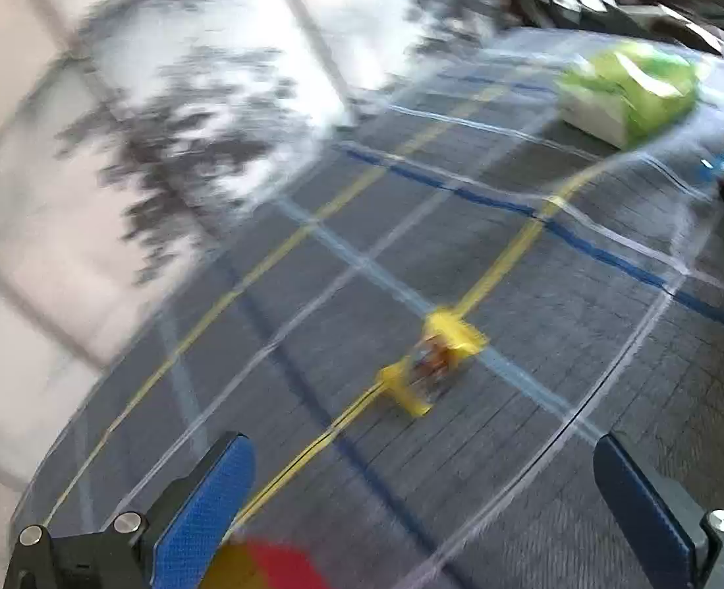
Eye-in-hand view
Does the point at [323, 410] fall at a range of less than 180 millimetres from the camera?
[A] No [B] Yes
A
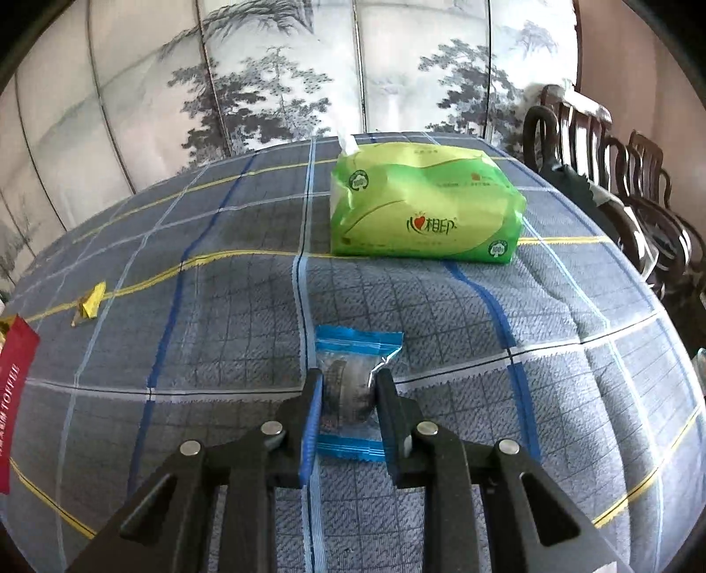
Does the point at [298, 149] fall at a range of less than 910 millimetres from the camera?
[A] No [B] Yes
B
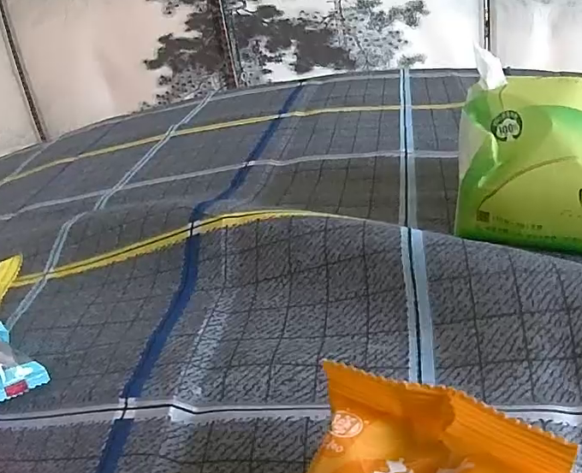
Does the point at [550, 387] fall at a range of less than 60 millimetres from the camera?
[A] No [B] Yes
A
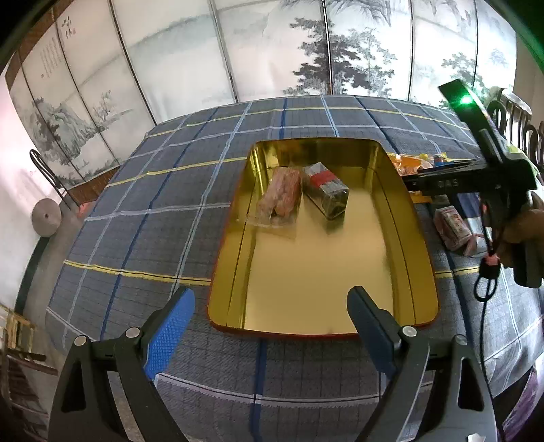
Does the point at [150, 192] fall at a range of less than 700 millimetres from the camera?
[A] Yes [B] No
A
